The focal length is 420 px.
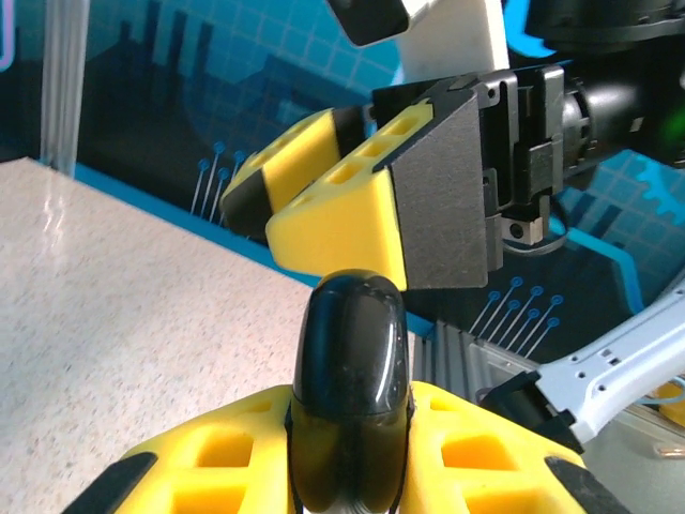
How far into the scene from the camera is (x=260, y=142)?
672mm

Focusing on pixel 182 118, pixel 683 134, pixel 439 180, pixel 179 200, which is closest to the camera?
pixel 439 180

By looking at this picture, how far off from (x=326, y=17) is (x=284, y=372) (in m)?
0.482

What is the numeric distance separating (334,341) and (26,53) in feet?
2.568

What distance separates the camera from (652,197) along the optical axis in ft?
1.948

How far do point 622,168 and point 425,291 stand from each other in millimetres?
343

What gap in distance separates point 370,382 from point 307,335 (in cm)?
1.4

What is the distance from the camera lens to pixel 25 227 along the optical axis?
0.544 meters

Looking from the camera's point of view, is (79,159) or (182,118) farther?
(79,159)

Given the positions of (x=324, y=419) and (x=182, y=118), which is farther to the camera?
(x=182, y=118)

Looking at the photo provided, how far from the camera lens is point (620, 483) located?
559mm

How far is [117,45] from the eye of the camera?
649 millimetres

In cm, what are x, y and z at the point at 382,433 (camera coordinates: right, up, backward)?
(0.6, -2.8, -6.5)

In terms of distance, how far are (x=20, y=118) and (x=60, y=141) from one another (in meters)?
0.068

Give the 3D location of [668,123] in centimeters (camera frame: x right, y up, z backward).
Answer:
(15.7, 6.4, -19.9)

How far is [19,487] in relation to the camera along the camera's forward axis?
1.007 feet

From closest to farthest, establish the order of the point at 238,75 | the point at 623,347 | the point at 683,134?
1. the point at 683,134
2. the point at 623,347
3. the point at 238,75

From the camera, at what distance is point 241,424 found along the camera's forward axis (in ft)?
0.232

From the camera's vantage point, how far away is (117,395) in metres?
0.396

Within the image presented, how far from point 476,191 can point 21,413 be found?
415 mm

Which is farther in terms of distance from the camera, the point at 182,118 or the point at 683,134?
the point at 182,118

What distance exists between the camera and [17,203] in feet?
1.895

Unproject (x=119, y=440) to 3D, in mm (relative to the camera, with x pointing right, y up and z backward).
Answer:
(-196, -161, -361)
